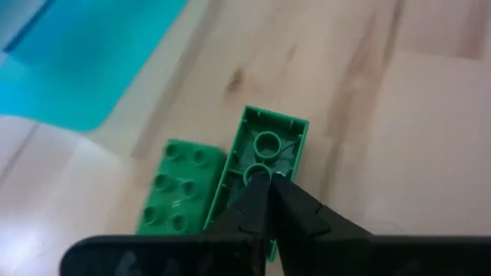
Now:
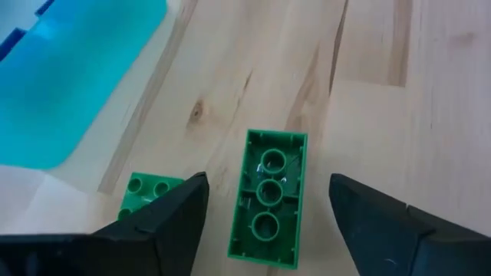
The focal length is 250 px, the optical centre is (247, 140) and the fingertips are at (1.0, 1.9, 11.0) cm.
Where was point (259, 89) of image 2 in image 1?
[305, 59]
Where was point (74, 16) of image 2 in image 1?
out of view
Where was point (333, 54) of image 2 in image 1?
[392, 22]
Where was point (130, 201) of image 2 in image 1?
[167, 166]
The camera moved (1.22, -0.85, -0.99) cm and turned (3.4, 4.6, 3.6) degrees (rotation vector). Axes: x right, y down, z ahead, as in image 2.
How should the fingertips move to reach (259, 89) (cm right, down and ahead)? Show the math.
Match in image 1: (305, 59)
Lens distortion: small
With the camera's turn undone = (305, 59) rotated by (-3.4, -4.6, -3.6) degrees = (279, 73)
Disparity in x = 279 − 259 = 20 px
Pixels from centre = 279 − 247 = 32 px
Depth = (focal length × move right − pixels from centre × move ahead) ÷ disparity = (250 × 1.22 − 32 × (-0.99)) ÷ 20 = (305 − (-31.68)) ÷ 20 = 336.68 ÷ 20 = 16.8 cm
Right of the camera = (x − centre x) × depth ÷ focal length = (259 − 247) × 16.8 ÷ 250 = 0.8 cm
Down from the camera = (y − centre y) × depth ÷ focal length = (89 − 140) × 16.8 ÷ 250 = -3.4 cm
From the fingertips = (right, down, depth) − fingertips = (0.8, -3.4, 16.8) − (1.0, 1.9, 11.0) = (-0.2, -5.3, 5.8) cm
Between the fingers? no
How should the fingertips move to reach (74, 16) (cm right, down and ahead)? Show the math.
Match in image 1: out of view, so can't triangulate
Depth by eye ≈ 13.9 cm
Right of the camera ≈ -9.8 cm
Down from the camera ≈ -7.0 cm
From the fingertips = (right, down, depth) − fingertips = (-9.8, -7.0, 13.9) − (1.0, 1.9, 11.0) = (-10.8, -8.9, 2.9) cm
Between the fingers? no
